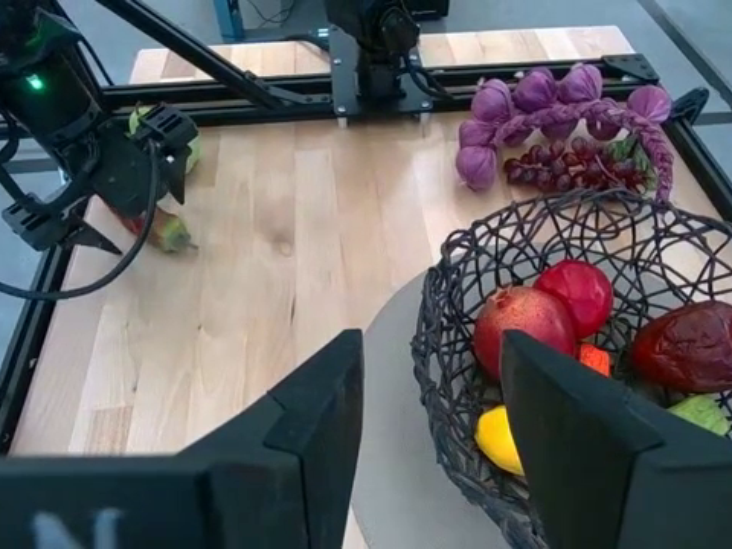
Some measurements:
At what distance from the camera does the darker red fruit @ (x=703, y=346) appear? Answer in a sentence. That's 35.9 cm.
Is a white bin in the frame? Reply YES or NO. NO
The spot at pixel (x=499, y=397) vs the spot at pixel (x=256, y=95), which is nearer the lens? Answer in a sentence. It looks like the spot at pixel (x=499, y=397) is nearer.
